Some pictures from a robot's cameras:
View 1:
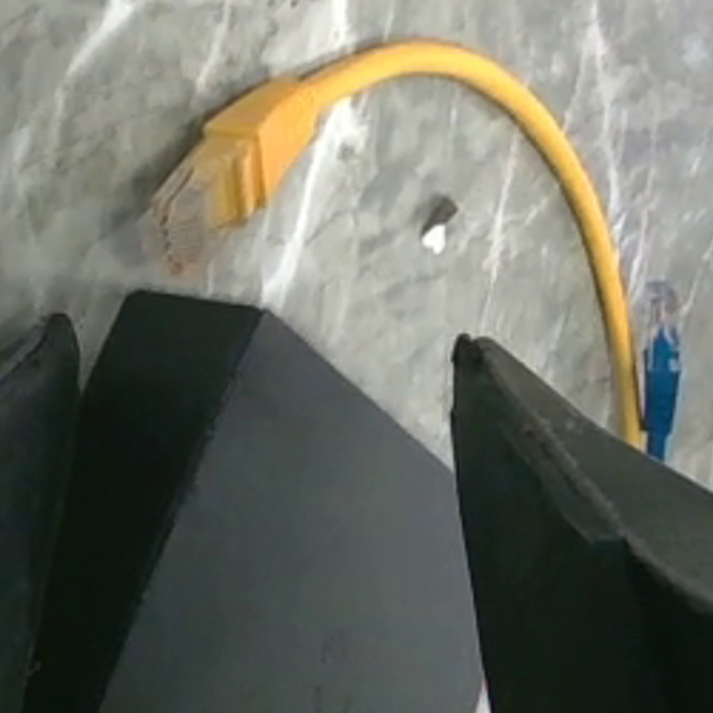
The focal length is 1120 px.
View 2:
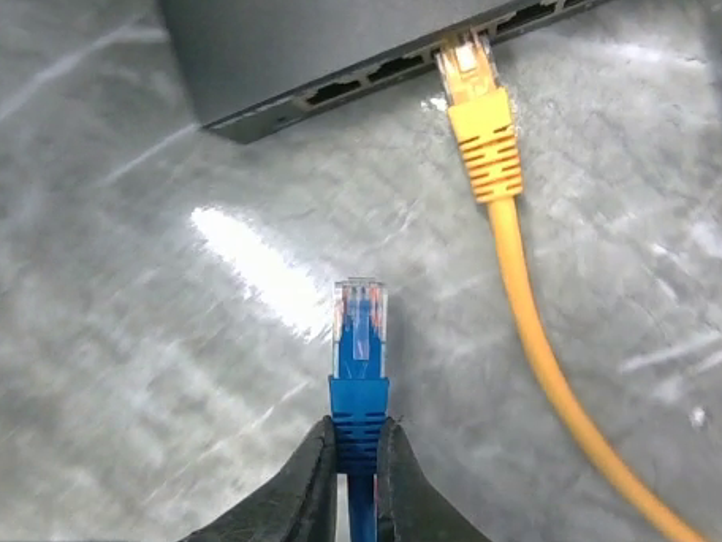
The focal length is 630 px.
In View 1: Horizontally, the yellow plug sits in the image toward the left.
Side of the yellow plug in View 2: right.
